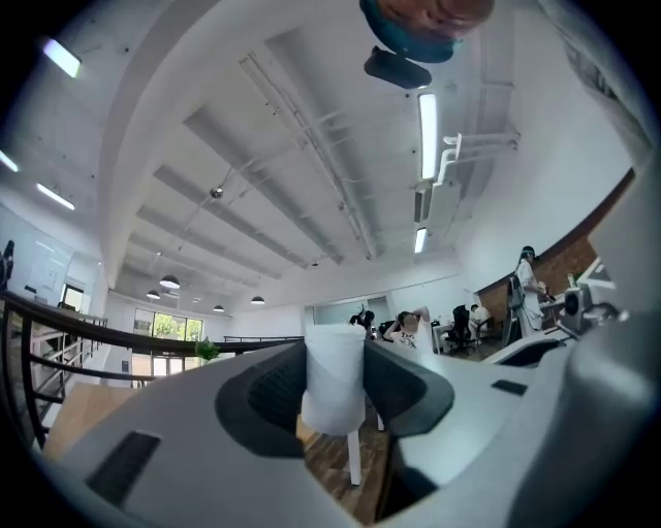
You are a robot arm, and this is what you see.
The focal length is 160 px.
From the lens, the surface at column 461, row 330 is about 2.7 m away.
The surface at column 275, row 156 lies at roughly 2.0 m from the camera.
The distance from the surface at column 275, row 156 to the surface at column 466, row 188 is 3.5 m.
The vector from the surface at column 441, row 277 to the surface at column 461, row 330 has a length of 1.7 m.
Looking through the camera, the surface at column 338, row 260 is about 5.4 m away.
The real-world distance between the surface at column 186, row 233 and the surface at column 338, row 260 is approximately 4.6 m.
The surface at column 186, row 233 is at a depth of 3.2 m.
